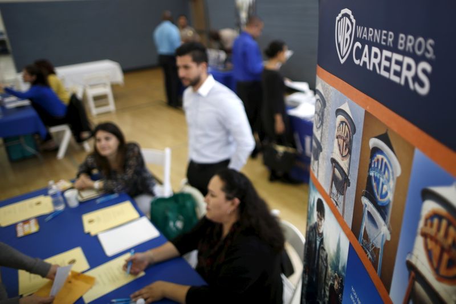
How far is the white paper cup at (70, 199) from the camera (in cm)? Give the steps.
Edge pixels: (71, 188), (71, 208)
Physical span across the line of sight ≈ 13.4 cm
Span in pixels = 208 - 188 = 20 px
Focal length ≈ 320 px
Distance from the camera = focal length × physical span / span in pixels = 320 × 13.4 / 20 = 214.4 cm
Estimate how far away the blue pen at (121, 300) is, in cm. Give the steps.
Edge pixels: (110, 301), (131, 301)
Physical span across the line of sight ≈ 9.4 cm
Span in pixels = 131 - 110 = 21 px
Distance from the camera = focal length × physical span / span in pixels = 320 × 9.4 / 21 = 143.2 cm
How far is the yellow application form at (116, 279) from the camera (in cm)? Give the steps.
Edge pixels: (84, 301), (143, 271)
Physical span across the line of sight ≈ 33.6 cm
Span in pixels = √((143 - 84)² + (301 - 271)²) = 66 px
Distance from the camera = focal length × physical span / span in pixels = 320 × 33.6 / 66 = 162.9 cm
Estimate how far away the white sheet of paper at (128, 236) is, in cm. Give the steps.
Edge pixels: (101, 246), (153, 225)
Physical span across the line of sight ≈ 33.6 cm
Span in pixels = √((153 - 101)² + (246 - 225)²) = 56 px
Distance from the camera = focal length × physical span / span in pixels = 320 × 33.6 / 56 = 192.0 cm
